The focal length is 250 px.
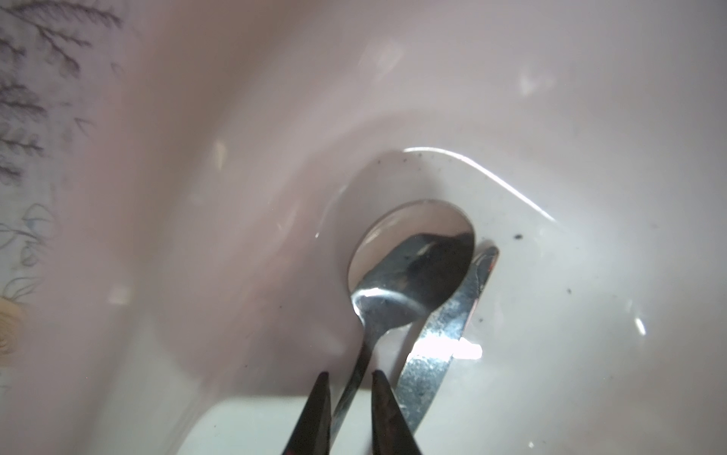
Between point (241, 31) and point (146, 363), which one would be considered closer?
point (241, 31)

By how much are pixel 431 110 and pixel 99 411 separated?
153mm

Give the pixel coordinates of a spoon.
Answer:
(409,276)

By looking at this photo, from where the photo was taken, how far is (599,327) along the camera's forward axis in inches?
3.80

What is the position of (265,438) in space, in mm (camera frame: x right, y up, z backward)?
(-35, -74, -100)

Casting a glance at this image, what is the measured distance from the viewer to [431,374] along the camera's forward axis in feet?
0.320

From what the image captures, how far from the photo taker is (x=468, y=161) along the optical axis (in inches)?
3.06

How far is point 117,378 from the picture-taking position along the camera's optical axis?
0.091 meters

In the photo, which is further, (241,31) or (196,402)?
(196,402)

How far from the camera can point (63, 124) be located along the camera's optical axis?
7.1cm

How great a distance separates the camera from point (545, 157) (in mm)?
79

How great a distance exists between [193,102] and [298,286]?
0.059m

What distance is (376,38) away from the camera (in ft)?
0.228

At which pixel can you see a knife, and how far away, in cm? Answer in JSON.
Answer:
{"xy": [444, 334], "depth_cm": 9.3}

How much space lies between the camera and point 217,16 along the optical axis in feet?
0.220

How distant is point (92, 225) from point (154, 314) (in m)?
0.032

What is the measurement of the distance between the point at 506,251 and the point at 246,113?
9.2 cm

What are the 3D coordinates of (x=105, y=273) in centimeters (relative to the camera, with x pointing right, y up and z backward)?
(-8.0, -1.0, -8.2)
